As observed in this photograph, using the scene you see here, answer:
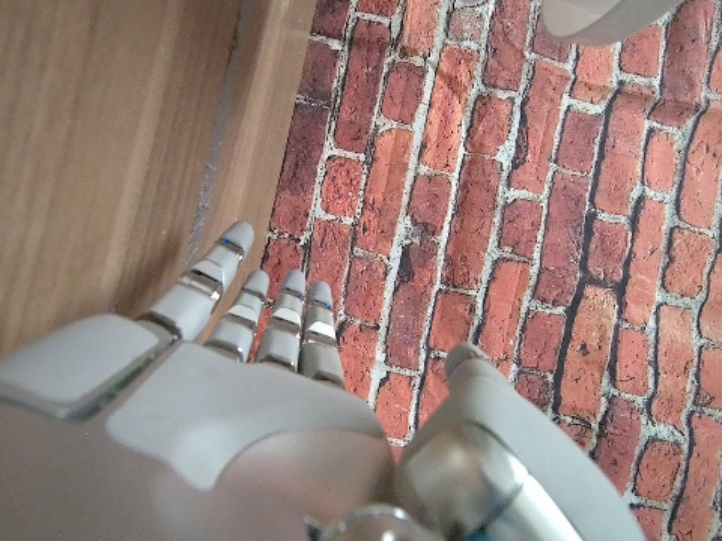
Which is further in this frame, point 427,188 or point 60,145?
point 427,188

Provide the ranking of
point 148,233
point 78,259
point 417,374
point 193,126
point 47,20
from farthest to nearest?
point 417,374, point 193,126, point 148,233, point 78,259, point 47,20

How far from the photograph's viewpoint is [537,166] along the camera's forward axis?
56.4 centimetres

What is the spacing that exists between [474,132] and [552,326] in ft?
1.00

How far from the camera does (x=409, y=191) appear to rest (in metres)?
0.54

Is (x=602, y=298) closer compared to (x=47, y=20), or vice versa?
(x=47, y=20)

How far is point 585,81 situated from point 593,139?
0.270 feet

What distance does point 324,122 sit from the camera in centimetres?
51.8

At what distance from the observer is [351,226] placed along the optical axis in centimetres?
52.0

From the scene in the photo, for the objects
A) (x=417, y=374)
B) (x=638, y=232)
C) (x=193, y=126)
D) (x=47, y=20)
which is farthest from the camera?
(x=638, y=232)

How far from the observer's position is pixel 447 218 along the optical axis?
54.7 cm

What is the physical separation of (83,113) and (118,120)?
18 millimetres

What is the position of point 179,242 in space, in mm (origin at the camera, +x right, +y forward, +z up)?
(-114, 198, 16)

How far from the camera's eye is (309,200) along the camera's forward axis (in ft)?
1.67

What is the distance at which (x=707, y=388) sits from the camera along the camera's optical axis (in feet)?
1.92

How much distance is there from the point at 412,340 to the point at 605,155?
405 millimetres

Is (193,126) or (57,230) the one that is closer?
(57,230)

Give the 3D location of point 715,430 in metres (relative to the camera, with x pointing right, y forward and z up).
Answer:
(0.548, 0.585, -0.234)

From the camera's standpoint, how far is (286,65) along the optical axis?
0.40 metres

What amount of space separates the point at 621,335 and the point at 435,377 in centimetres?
29.4

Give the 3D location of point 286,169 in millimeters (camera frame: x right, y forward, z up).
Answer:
(-116, 503, 142)

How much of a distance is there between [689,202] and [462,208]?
0.36 meters

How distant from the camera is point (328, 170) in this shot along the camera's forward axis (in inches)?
20.31
